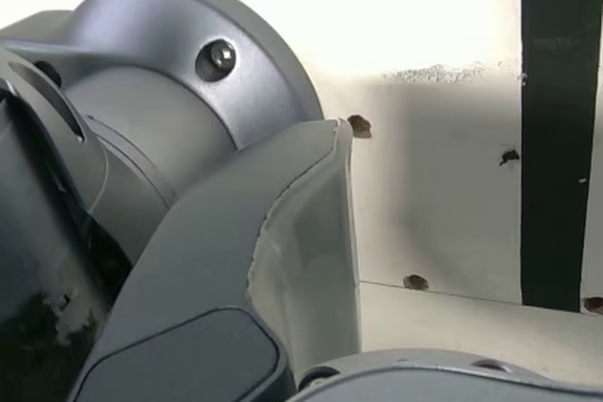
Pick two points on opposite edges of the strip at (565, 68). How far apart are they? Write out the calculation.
Physical size ≈ 2.0 cm
Endpoints: (522, 65), (597, 71)
Size in pixels = √((597 - 522)² + (71 - 65)²) = 75 px
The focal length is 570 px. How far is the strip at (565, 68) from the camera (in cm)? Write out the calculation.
Distance = focal length × physical size / size in pixels = 570 × 2.0 / 75 = 15.2 cm
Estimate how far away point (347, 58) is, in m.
0.177
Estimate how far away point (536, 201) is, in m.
0.182
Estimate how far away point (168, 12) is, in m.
0.173
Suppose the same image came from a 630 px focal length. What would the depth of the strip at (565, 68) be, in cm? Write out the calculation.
Distance = focal length × physical size / size in pixels = 630 × 2.0 / 75 = 16.8 cm
